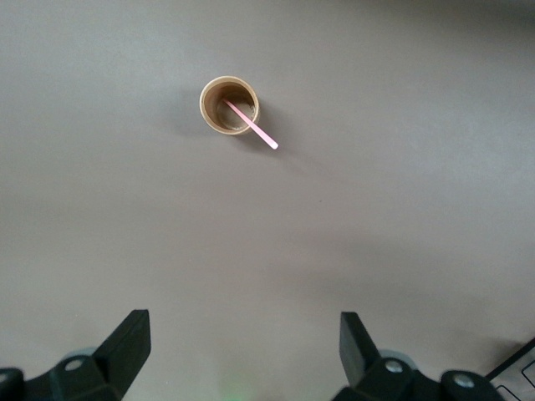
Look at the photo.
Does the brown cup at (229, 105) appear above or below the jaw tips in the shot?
Above.
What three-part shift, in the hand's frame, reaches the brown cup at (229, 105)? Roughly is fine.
Left 2 inches; up 7 inches; forward 15 inches.
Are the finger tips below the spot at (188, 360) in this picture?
No.
